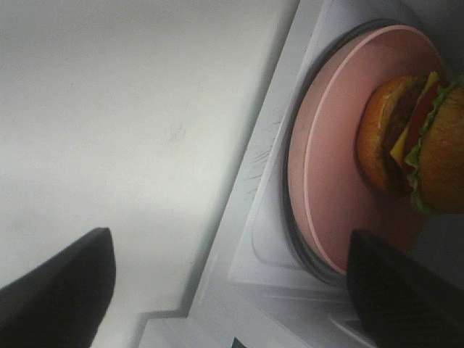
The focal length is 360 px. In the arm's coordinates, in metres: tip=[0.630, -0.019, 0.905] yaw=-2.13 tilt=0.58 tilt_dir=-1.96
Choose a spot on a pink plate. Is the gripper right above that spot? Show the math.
Pink plate: at (334, 202)
Where the gripper would land: (101, 153)
Error right in the image ≈ 0.177 m
Error up in the image ≈ -0.055 m
Image right, in the arm's axes = (cos(yaw), sin(yaw)) = (cos(-2.13), sin(-2.13)) = (-0.531, -0.848)
Image up, in the arm's axes = (-sin(yaw), cos(yaw)) = (0.848, -0.531)
Move = error right × image right + error up × image up = 0.177 × (-0.531, -0.848) + (-0.055) × (0.848, -0.531) = (-0.141, -0.121) m
Goal = tip + move = (0.630, -0.019) + (-0.141, -0.121) = (0.489, -0.140) m
Distance to move = √((-0.141)² + (-0.121)²) = 0.186 m
Lined up (within 0.02 m)? 0.186 ≥ 0.02, so no
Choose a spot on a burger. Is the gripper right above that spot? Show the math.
Burger: at (409, 143)
Where the gripper would land: (101, 153)
Error right in the image ≈ 0.202 m
Error up in the image ≈ 0.003 m
Image right, in the arm's axes = (cos(yaw), sin(yaw)) = (cos(-2.13), sin(-2.13)) = (-0.531, -0.848)
Image up, in the arm's axes = (-sin(yaw), cos(yaw)) = (0.848, -0.531)
Move = error right × image right + error up × image up = 0.202 × (-0.531, -0.848) + 0.003 × (0.848, -0.531) = (-0.105, -0.173) m
Goal = tip + move = (0.630, -0.019) + (-0.105, -0.173) = (0.525, -0.192) m
Distance to move = √((-0.105)² + (-0.173)²) = 0.202 m
Lined up (within 0.02 m)? 0.202 ≥ 0.02, so no
